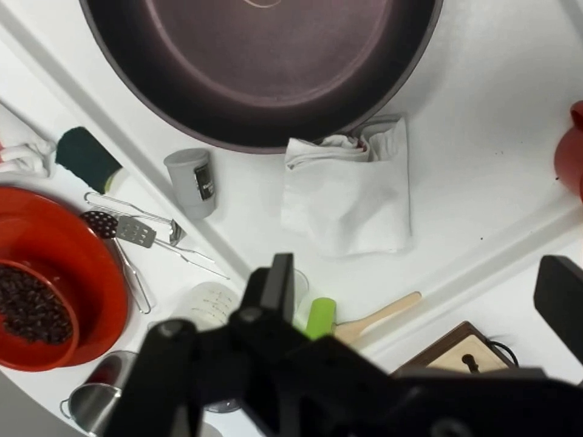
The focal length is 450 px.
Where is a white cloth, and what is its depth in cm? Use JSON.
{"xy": [352, 206], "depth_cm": 41.9}
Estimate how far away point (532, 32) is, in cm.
41.2
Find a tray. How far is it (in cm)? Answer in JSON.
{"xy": [469, 152], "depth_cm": 45.8}
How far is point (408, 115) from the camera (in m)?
0.450
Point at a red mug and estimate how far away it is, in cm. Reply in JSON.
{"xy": [578, 161], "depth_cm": 39.4}
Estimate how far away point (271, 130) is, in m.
0.451
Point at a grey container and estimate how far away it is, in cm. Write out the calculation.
Location: (192, 182)
Edge pixels: (185, 149), (195, 219)
Apparent span = √((195 − 185)² + (219 − 149)²) = 71 px
Physical span ≈ 7.7 cm
Distance = focal length × physical span ÷ apparent span = 450 × 7.7 ÷ 71 = 48.8 cm
